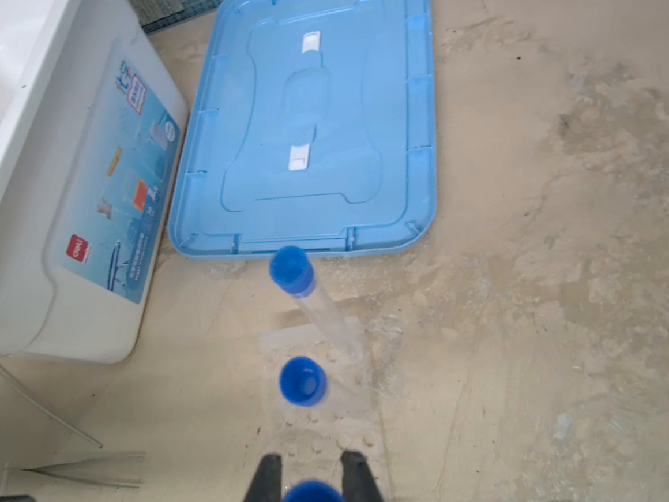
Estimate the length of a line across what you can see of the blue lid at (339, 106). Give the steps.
Real span ≈ 25.1 cm
Endpoints: (192, 110), (434, 105)
Apparent span = √((434 − 192)² + (110 − 105)²) = 242 px
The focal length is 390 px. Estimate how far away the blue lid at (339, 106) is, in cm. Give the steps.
Distance from the camera = focal length × real span / apparent span = 390 × 25.1 / 242 = 40.5 cm
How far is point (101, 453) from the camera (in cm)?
32.6
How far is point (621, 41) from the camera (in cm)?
32.8
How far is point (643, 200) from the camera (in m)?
0.279
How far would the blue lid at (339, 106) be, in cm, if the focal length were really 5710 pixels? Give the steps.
Distance from the camera = focal length × real span / apparent span = 5710 × 25.1 / 242 = 592.2 cm
